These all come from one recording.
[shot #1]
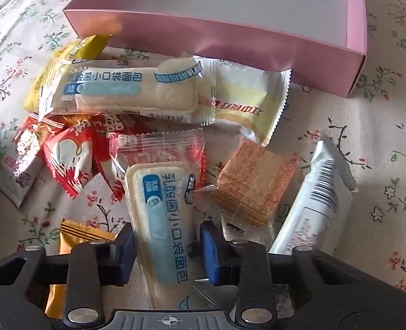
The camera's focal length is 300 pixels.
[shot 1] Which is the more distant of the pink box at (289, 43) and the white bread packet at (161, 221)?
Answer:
The pink box
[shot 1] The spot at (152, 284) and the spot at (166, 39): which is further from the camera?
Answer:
The spot at (166, 39)
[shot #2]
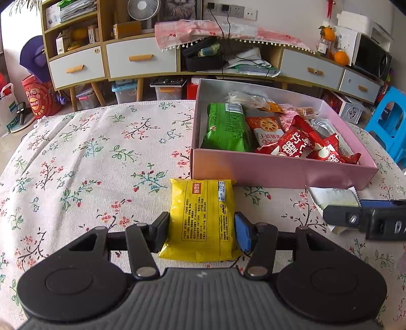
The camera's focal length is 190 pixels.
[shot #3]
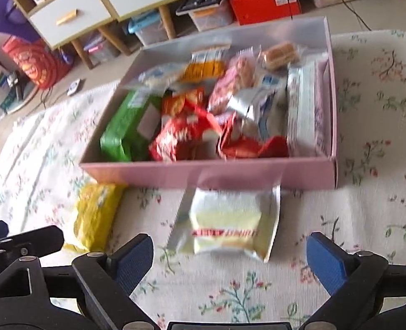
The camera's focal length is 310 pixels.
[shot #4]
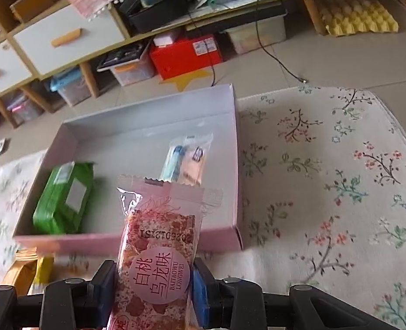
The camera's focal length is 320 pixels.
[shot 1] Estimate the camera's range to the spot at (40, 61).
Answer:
26.1 centimeters
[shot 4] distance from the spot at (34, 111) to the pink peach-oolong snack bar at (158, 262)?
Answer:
136.2 centimeters
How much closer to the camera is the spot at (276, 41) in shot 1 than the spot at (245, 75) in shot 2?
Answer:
68.3 centimeters
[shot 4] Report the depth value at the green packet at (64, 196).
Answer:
34.0 centimeters
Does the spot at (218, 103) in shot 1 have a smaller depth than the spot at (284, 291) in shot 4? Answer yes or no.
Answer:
Yes
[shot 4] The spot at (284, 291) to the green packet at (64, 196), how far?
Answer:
25.2 centimeters
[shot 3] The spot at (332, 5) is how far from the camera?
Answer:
90.9 centimeters
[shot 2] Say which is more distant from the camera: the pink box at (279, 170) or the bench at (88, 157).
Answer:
The bench
